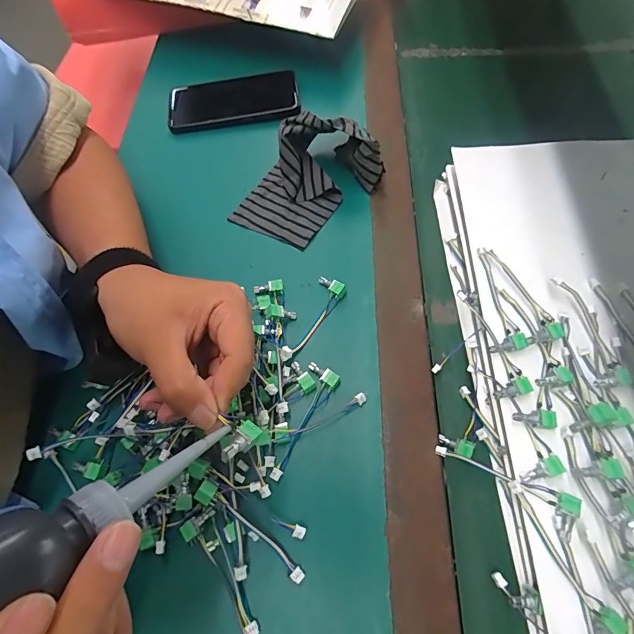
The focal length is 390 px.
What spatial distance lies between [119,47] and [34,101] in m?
0.66

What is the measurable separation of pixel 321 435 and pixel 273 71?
476 millimetres

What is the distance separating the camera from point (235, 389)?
0.774ft

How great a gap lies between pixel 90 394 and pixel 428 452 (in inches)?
11.24

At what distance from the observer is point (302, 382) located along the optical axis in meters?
0.33

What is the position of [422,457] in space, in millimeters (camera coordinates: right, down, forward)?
(81, 109, 301)

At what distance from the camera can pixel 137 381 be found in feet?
1.10

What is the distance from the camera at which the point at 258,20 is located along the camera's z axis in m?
0.50

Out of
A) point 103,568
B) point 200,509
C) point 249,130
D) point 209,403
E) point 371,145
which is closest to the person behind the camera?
point 103,568

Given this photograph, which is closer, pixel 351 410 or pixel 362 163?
pixel 351 410

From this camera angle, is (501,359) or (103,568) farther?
(501,359)

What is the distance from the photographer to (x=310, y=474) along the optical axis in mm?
302

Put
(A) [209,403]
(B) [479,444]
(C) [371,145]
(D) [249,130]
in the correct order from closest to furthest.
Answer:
(A) [209,403] < (B) [479,444] < (C) [371,145] < (D) [249,130]

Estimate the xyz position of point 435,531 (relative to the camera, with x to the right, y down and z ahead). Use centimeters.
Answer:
(8.5, 15.4, 28.1)

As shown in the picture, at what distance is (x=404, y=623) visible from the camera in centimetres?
25.8

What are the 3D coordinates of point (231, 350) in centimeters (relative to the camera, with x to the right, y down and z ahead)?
(-5.3, 2.0, 23.9)

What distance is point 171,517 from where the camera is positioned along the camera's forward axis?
0.942 feet

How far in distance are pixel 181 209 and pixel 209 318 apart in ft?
1.25

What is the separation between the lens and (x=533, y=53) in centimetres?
57.1

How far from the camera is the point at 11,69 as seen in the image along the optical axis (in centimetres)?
28.8

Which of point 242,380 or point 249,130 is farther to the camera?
point 249,130

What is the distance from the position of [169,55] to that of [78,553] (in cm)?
62.5

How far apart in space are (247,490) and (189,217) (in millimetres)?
413
